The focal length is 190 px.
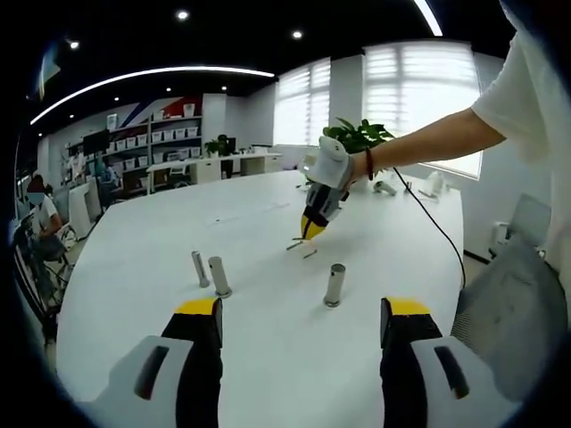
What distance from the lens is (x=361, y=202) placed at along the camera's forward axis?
718 millimetres

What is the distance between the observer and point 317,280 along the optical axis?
0.988ft

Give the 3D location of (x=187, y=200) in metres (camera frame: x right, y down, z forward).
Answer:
(-0.463, -0.071, 0.687)

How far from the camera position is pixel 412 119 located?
6.051 ft

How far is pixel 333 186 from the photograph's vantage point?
29.8 cm

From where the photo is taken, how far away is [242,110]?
489.6 centimetres

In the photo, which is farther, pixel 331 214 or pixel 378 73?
pixel 378 73

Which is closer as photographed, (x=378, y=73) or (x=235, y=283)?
(x=235, y=283)

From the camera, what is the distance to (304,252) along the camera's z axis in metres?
0.381

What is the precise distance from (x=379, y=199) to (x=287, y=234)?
0.532 meters

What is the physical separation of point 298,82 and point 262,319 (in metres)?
4.334

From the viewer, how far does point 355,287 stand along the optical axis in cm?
28.4

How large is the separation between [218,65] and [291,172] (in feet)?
12.714

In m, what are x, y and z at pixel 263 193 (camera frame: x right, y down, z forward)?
(-0.147, -0.098, 0.780)

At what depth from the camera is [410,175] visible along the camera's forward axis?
82.25 inches

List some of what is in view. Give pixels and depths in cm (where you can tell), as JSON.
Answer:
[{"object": "person", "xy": [40, 215]}, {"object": "potted plant", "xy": [357, 135], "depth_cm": 81.7}, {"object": "long white table", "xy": [268, 358], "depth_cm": 16.7}]

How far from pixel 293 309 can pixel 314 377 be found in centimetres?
10.7
